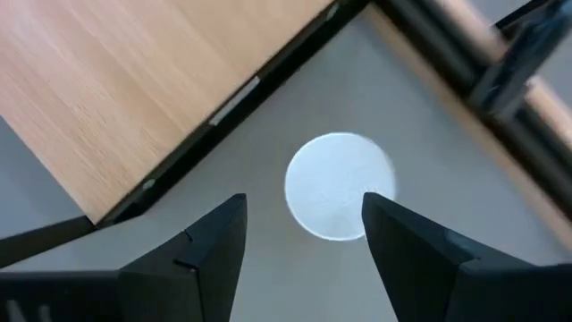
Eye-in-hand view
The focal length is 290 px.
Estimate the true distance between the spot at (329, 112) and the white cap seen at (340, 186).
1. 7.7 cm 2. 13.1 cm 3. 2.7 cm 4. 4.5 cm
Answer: 4. 4.5 cm
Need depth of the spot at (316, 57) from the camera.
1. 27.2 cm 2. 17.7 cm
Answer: 2. 17.7 cm
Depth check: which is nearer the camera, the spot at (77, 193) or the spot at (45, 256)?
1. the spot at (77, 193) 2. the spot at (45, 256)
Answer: 1. the spot at (77, 193)
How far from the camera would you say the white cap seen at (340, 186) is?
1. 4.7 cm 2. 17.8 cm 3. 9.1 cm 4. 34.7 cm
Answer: 2. 17.8 cm
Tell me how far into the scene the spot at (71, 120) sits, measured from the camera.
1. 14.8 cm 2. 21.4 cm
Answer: 1. 14.8 cm
